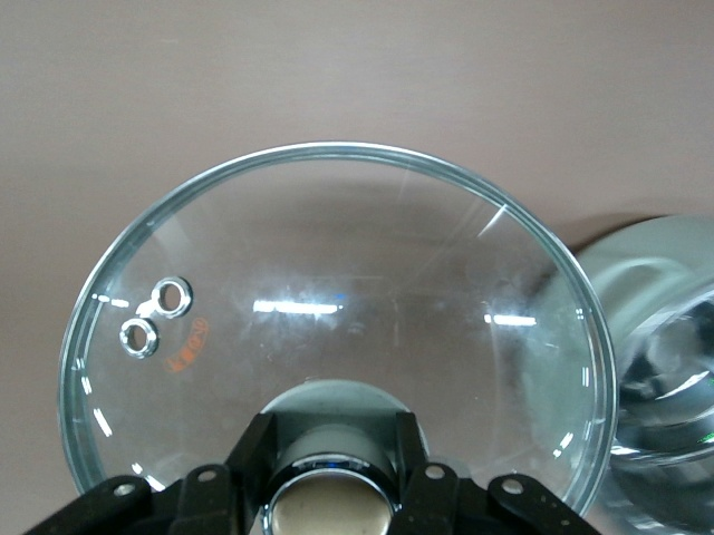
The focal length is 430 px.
Operator: For the log: distance between the spot at pixel (275, 144) and the spot at pixel (466, 44) in mm?
Robot: 174
Operator: How far away does the spot at pixel (455, 21) sit from the point where this was shot in mm?
Robot: 334
Operator: What's the distance from my viewpoint to the spot at pixel (376, 140) in mm?
Robot: 361
Operator: I want to know how far the spot at pixel (466, 44) is from the camera. Measure in mm.
Robot: 338
Operator: How far is it from the spot at pixel (575, 416) over to the spot at pixel (669, 71) in mm?
Robot: 301
